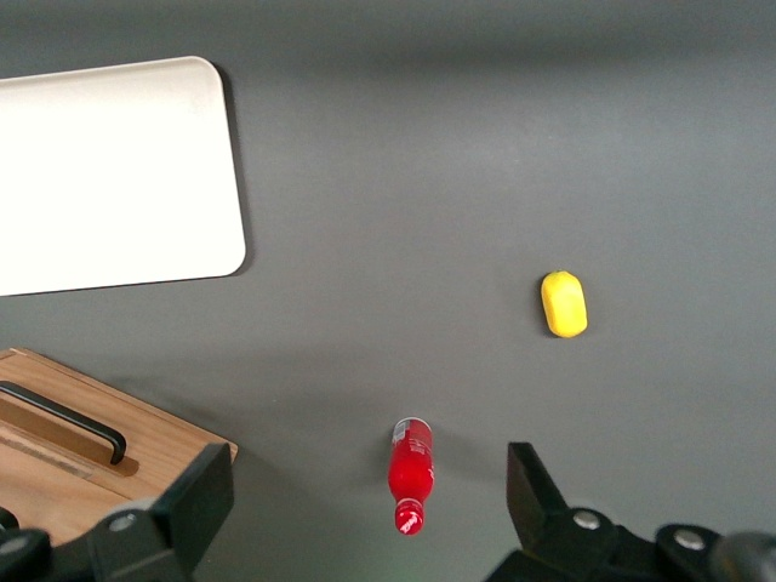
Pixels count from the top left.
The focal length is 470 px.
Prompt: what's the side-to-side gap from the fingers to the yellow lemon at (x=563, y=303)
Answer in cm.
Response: Right: 20.6 centimetres.

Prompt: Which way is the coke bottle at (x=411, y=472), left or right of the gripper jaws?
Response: Right.

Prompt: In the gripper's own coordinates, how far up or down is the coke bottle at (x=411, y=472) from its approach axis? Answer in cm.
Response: Down: 18.6 centimetres.

